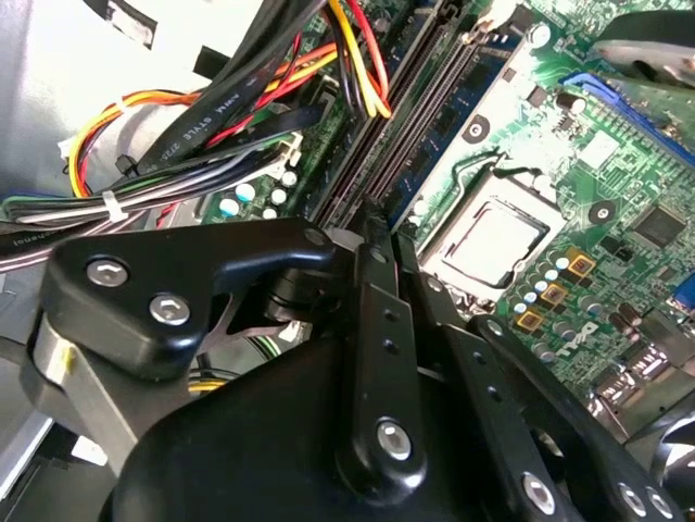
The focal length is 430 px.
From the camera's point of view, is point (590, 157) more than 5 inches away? Yes
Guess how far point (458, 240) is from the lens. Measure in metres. About 0.191 metres.
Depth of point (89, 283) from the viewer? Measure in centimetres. It's roughly 6.8 centimetres from the lens.
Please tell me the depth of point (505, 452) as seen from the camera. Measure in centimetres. I'd estimate 6.9 centimetres.
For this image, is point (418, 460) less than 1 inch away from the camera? No
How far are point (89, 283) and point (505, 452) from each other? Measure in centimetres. Approximately 7.2 centimetres.
